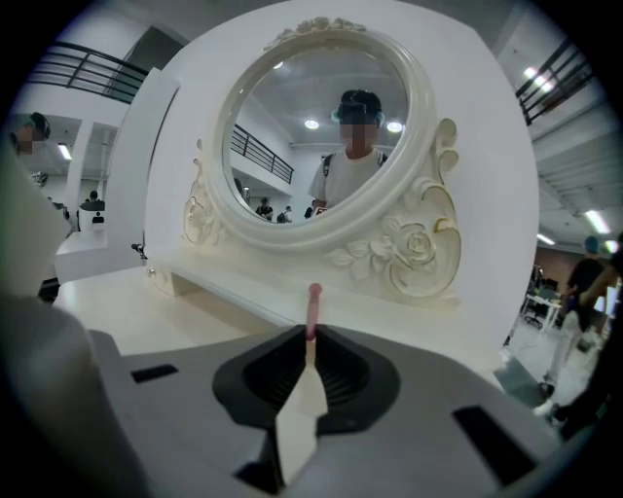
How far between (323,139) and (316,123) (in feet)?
1.60

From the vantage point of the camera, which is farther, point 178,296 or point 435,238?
point 178,296

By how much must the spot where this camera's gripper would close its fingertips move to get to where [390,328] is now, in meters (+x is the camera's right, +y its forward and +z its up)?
(0.101, 0.047, -0.040)

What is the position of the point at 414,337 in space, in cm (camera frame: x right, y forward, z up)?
(11.7, 13.5, -9.9)

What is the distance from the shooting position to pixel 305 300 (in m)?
0.20

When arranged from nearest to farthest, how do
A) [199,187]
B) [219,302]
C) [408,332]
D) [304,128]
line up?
[408,332], [219,302], [199,187], [304,128]

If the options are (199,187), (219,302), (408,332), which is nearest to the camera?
(408,332)

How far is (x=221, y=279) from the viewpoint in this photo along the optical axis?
21.1 cm

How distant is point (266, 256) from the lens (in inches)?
11.09

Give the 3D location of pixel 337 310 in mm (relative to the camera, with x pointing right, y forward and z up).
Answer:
(32, 181, -78)

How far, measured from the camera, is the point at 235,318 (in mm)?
255

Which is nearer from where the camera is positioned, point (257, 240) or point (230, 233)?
point (257, 240)

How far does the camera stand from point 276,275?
0.27m

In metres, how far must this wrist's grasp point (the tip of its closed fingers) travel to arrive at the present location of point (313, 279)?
0.15

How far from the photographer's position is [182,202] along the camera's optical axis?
0.38 m

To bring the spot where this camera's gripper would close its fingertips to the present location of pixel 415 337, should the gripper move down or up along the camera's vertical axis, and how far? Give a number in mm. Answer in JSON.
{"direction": "down", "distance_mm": 47}

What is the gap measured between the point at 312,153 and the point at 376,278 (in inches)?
156.07

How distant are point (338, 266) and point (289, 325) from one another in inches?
5.00

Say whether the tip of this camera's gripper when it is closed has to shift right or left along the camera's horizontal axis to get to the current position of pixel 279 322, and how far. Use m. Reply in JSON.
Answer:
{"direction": "left", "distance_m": 0.030}

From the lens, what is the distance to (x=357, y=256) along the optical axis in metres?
0.23

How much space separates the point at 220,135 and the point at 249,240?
324mm

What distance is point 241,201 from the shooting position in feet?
1.03

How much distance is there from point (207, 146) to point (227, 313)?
0.43 m

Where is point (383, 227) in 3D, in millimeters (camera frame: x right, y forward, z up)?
(107, 210, 36)

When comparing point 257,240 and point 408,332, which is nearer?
point 408,332

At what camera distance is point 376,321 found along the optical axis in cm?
16.2

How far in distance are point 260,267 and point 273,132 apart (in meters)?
3.97
